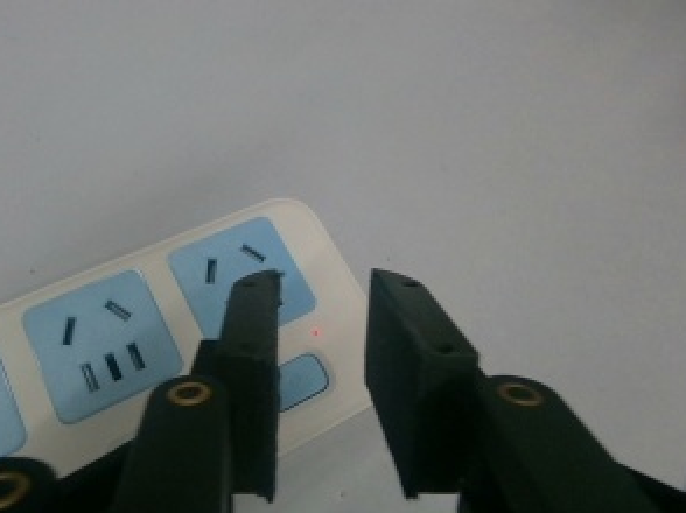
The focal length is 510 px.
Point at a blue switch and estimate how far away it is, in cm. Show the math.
Location: (304, 381)
Edges: (287, 362), (307, 396)
Apparent span = sqrt((307 - 287)**2 + (396 - 362)**2) = 39 px
Real span ~ 1.1 cm
Depth = focal length * real span / apparent span = 510 * 1.1 / 39 = 14.4 cm
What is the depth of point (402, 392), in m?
0.081
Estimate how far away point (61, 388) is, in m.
0.131
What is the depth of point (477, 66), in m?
0.238
